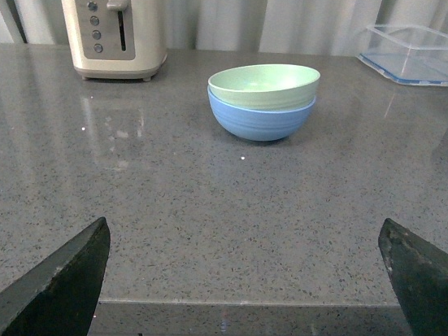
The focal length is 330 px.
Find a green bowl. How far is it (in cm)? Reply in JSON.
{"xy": [275, 80], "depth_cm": 44.8}
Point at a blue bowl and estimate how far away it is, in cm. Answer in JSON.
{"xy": [254, 124], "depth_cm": 36.5}
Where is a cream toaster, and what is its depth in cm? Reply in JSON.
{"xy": [112, 2], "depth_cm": 48.0}
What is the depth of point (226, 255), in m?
0.26
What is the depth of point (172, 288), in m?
0.23
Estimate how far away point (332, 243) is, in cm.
27.1
